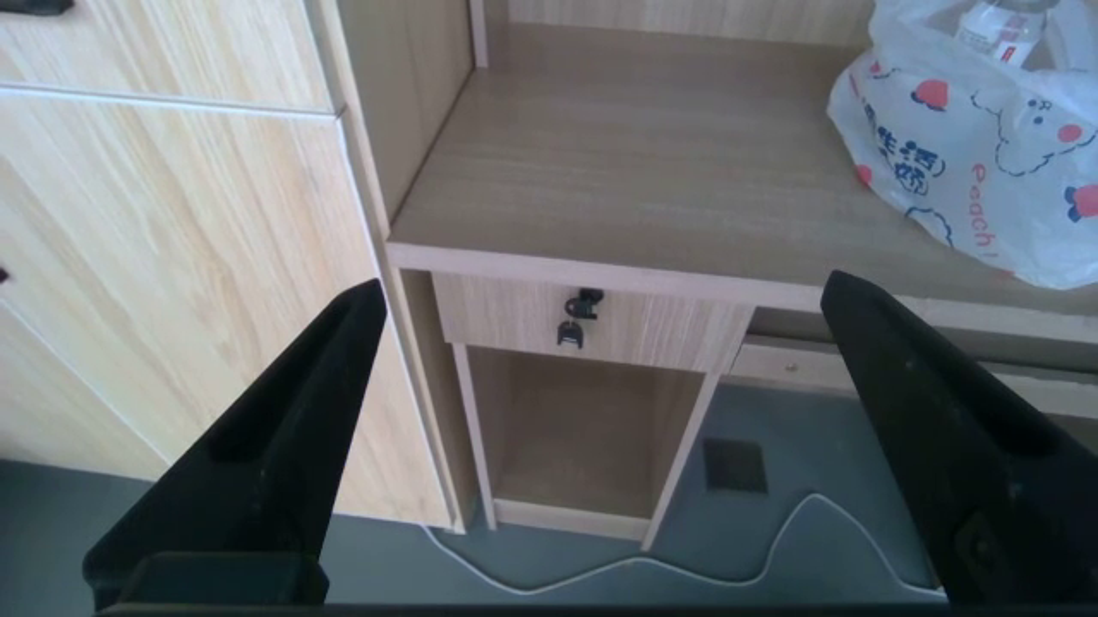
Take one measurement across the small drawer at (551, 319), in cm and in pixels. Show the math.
True size ~ 26.3 cm
Edges: (440, 308), (738, 339)
Apparent size = sqrt((738 - 440)**2 + (339 - 308)**2) = 300 px
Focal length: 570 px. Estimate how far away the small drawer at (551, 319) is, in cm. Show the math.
Distance from the camera = focal length * true size / apparent size = 570 * 26.3 / 300 = 50.0 cm
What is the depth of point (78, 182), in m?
0.436
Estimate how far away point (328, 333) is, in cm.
11.0
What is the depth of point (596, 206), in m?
0.473
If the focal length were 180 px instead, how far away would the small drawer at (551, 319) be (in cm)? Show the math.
Distance from the camera = focal length * true size / apparent size = 180 * 26.3 / 300 = 15.8 cm
